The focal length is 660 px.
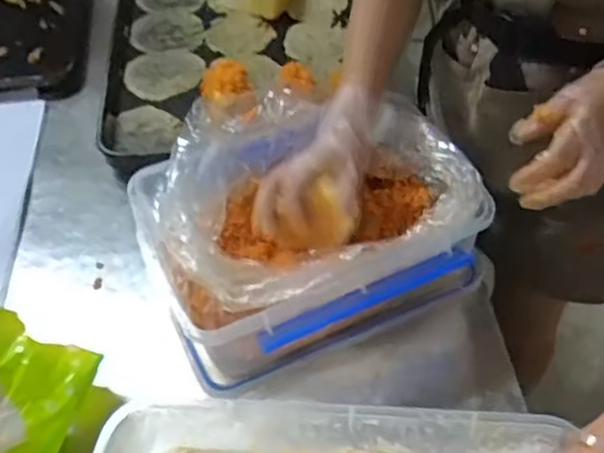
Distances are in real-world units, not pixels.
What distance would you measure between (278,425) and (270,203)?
255 millimetres

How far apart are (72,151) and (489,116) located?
1.858ft

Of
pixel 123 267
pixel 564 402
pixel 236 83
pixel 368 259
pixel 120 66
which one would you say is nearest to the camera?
pixel 368 259

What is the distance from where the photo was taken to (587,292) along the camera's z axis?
35.73 inches

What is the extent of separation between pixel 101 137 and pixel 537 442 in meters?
0.673

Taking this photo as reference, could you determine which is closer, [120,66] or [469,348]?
[469,348]

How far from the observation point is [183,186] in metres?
0.728

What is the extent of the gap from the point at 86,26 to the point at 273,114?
523 mm

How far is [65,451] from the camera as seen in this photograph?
68.9cm

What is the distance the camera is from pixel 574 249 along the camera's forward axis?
0.850m

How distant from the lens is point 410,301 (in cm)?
77.6

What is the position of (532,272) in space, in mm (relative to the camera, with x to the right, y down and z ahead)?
(319, 63, 885)

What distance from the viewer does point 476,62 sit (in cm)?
80.1

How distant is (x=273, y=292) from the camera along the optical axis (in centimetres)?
66.6

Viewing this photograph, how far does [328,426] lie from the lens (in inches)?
22.26

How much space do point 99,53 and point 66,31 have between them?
0.114m

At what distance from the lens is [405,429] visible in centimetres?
55.5

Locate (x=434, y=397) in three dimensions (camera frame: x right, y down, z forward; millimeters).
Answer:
(145, 187, 708)

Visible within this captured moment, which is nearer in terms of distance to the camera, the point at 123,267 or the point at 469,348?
the point at 469,348

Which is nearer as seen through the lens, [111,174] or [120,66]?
[111,174]

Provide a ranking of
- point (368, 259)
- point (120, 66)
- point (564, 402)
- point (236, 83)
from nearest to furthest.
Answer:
point (368, 259)
point (236, 83)
point (120, 66)
point (564, 402)

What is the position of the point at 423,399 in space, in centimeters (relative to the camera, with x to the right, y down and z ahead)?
(13.2, 19.0, 70.8)

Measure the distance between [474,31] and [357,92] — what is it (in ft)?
0.554
